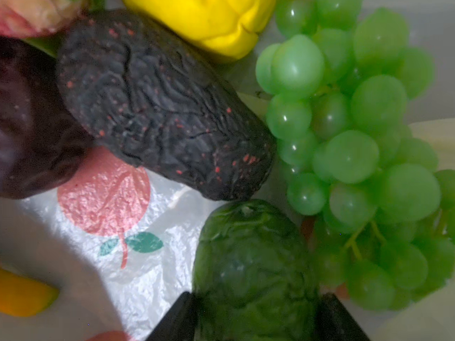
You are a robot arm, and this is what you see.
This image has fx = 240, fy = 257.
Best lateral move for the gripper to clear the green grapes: left.
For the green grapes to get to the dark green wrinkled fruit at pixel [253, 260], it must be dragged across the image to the left.
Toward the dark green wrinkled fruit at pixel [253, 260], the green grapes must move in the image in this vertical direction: down.
